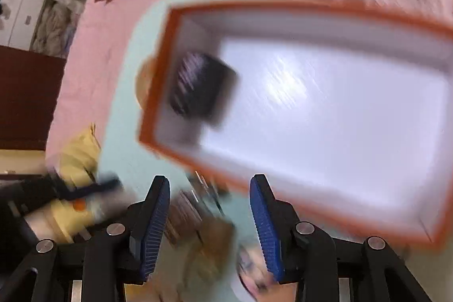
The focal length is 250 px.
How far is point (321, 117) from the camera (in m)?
0.183
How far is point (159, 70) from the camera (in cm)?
20.5
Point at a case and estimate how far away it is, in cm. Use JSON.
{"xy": [200, 89], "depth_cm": 21.3}
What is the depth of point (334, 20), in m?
0.132
